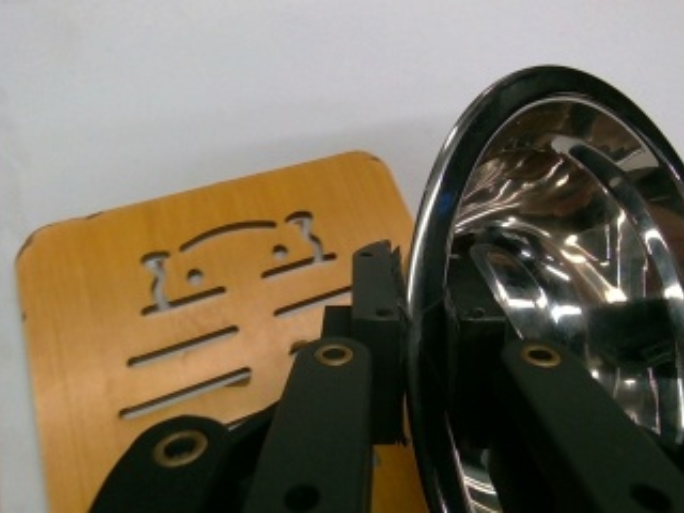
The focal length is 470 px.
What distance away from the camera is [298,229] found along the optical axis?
7.07 inches

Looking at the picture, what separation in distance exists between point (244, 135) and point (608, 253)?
5.98 inches

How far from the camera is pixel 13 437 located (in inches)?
5.75

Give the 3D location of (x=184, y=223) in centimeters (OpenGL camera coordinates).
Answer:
(-5.8, 1.2, -17.5)

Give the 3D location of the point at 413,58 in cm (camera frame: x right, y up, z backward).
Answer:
(3.6, 9.8, -22.9)

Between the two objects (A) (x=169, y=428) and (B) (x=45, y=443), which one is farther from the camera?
(B) (x=45, y=443)

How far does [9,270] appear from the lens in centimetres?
16.6

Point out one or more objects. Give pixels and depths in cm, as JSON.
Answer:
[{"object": "bowl", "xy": [601, 300], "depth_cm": 16.6}, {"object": "small wooden board", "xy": [180, 321], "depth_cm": 16.1}]

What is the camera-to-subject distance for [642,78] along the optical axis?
0.24 meters

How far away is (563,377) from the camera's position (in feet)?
0.22

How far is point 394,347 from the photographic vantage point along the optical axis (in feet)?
0.26

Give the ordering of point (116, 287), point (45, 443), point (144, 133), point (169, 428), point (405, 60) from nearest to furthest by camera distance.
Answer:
point (169, 428)
point (45, 443)
point (116, 287)
point (144, 133)
point (405, 60)

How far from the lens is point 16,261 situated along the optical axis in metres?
0.16

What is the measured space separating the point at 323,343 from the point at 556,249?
0.12 metres

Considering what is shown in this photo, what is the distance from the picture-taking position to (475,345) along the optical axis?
0.08 meters

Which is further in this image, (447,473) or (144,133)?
(144,133)

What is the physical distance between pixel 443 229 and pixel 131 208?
5.14 inches
